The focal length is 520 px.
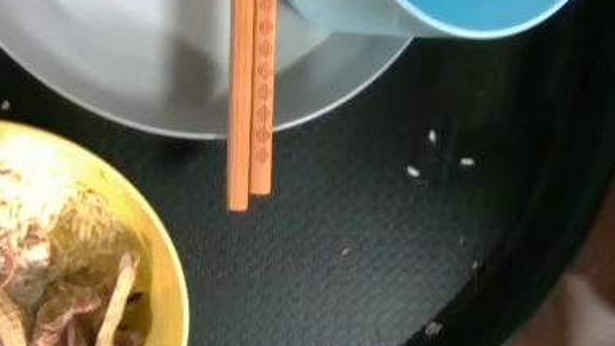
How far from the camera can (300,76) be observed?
202 mm

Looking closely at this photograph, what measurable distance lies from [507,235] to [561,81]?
2.87 inches

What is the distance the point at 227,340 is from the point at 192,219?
0.054 metres

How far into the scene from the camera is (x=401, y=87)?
224 mm

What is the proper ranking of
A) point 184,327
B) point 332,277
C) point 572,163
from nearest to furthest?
point 184,327 → point 332,277 → point 572,163

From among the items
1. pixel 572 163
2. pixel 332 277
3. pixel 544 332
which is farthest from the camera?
pixel 544 332

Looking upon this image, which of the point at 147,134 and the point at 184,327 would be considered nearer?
the point at 184,327

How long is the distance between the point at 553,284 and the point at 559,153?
0.059 meters

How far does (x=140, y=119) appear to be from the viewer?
176mm

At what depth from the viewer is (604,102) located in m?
0.241

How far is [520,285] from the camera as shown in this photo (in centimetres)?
24.2

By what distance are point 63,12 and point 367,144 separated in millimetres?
127

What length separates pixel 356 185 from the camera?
223 millimetres

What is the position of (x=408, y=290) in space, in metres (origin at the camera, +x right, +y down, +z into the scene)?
(0.044, 0.053, 0.236)

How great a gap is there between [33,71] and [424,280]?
0.587 ft

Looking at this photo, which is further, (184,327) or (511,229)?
(511,229)

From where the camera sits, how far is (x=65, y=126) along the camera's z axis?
0.604 ft

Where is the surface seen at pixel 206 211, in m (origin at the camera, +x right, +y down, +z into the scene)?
(-0.040, 0.015, 0.204)

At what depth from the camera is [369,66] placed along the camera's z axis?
198mm

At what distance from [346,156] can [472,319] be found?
0.096 m

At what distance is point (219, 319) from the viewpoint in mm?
211

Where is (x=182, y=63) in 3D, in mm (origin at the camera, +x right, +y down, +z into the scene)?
(-47, -41, 194)

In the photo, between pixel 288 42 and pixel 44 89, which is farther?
pixel 288 42
